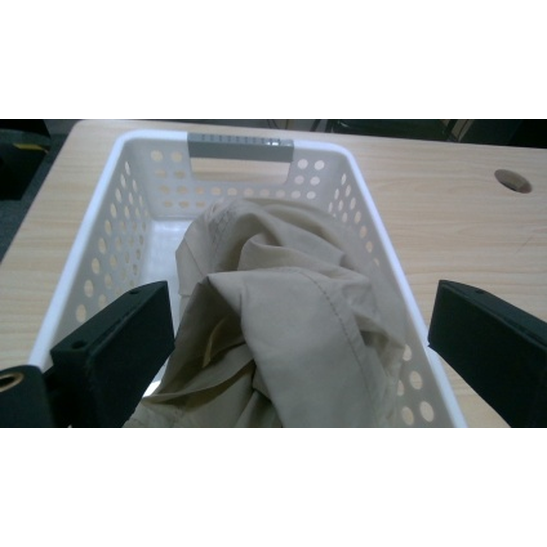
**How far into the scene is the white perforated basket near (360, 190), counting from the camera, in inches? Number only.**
7.8

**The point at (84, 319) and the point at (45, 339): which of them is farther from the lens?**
point at (84, 319)

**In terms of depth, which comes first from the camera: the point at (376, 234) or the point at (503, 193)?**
point at (376, 234)

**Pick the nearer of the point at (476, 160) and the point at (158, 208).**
point at (158, 208)

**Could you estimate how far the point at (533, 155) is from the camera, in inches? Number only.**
16.7

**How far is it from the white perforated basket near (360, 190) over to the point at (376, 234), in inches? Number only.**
1.6

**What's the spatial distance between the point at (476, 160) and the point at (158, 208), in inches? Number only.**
16.9

